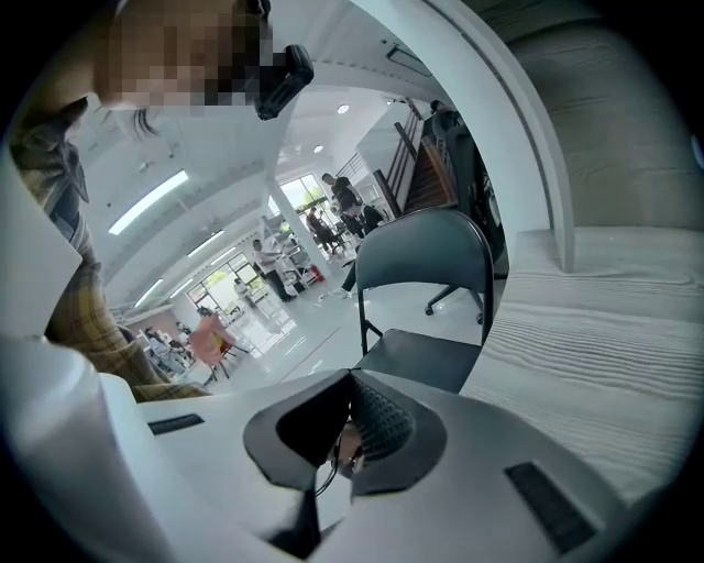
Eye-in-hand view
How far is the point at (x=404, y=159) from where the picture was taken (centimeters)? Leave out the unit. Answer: 363.4
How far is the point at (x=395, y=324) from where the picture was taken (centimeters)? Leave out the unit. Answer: 129.4
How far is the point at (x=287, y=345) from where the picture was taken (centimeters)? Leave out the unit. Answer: 195.0
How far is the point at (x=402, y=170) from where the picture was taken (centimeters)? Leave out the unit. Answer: 367.5
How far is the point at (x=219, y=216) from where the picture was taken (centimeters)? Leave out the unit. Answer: 320.9
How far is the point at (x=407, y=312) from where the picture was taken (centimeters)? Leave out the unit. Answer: 133.9
